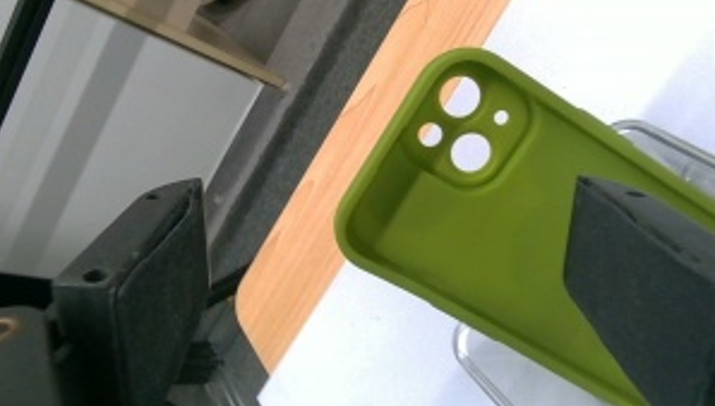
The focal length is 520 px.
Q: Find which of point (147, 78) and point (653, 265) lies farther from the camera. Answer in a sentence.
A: As for point (147, 78) and point (653, 265), the farther away is point (147, 78).
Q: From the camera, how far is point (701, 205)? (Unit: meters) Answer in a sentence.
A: Relative to the camera, point (701, 205) sits at a depth of 0.164 m.
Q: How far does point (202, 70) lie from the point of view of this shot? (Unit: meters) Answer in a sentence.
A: The distance between the camera and point (202, 70) comes out to 1.273 m.
